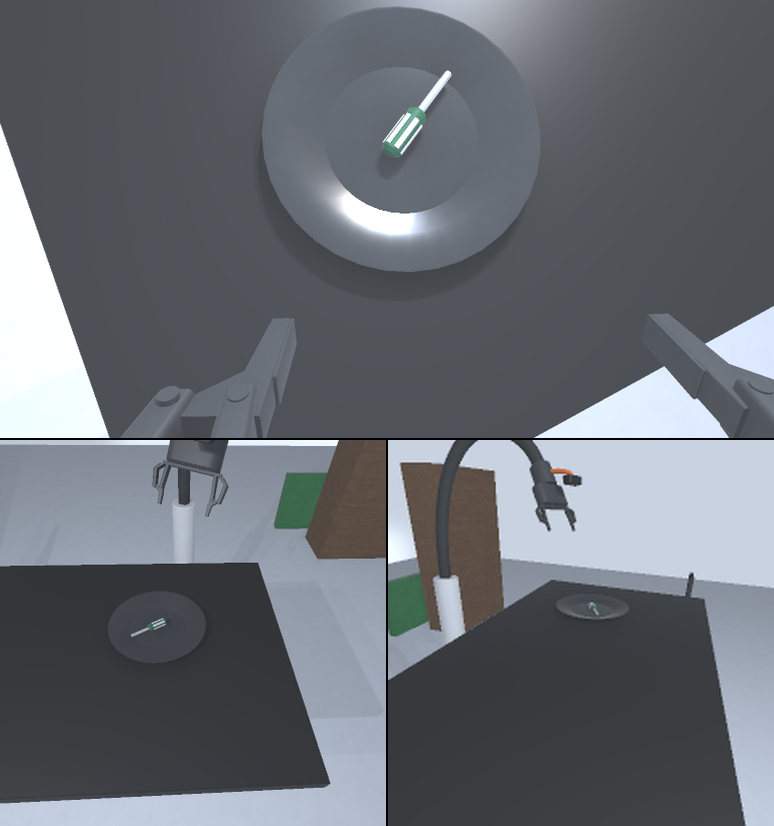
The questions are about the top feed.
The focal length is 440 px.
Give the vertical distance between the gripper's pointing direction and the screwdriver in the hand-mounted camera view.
Viewed through the wrist-mounted camera, the screwdriver is displaced vertically from the gripper's boresight by 16 mm up.
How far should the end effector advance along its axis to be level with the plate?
The axial distance from the jaws to the plate is 255 mm.
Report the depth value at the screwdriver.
Seen from the camera, the screwdriver lies at a depth of 358 mm.
